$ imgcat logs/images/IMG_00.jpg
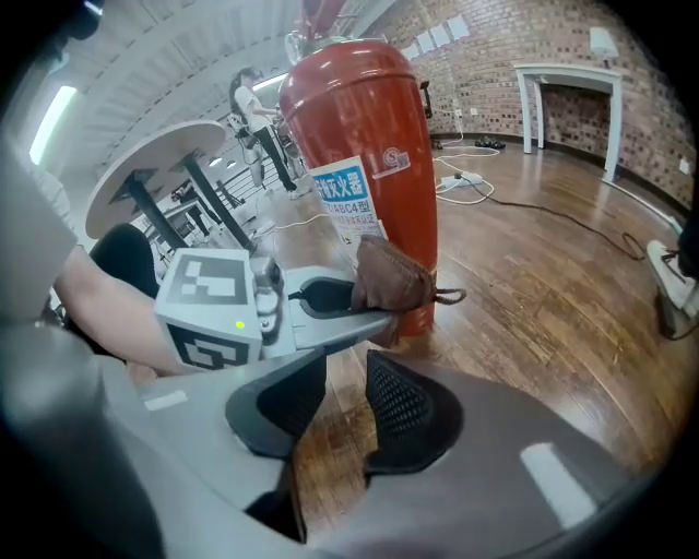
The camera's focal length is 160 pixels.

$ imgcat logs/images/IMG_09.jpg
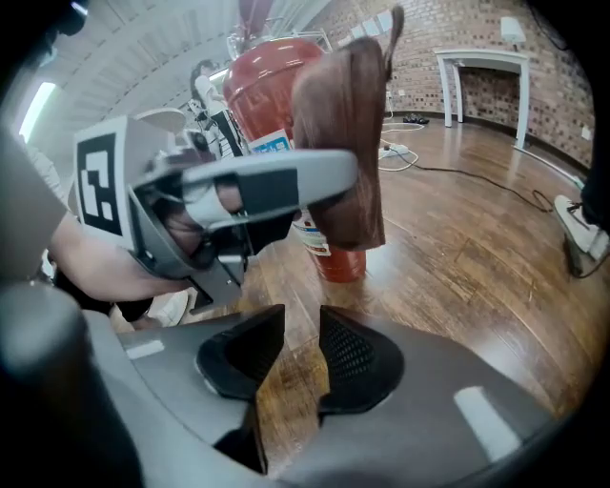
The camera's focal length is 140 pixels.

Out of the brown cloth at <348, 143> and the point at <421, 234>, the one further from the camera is the point at <421, 234>.
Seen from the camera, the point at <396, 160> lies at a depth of 60.7cm.
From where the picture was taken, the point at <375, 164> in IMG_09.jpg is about 10.2cm away.
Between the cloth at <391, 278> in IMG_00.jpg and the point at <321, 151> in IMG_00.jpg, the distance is 11.6cm.
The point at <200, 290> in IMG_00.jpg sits 9.0cm from the camera.
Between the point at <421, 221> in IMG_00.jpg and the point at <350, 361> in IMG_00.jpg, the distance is 28.1cm.
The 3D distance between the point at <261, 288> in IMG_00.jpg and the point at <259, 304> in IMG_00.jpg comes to 1.7cm.
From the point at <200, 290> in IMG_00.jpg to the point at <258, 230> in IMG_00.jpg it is 133.5cm.
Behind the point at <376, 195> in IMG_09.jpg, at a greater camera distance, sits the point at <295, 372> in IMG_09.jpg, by 10.6cm.
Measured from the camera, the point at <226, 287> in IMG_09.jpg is 11.0cm away.
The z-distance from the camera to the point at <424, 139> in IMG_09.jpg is 71.1cm.
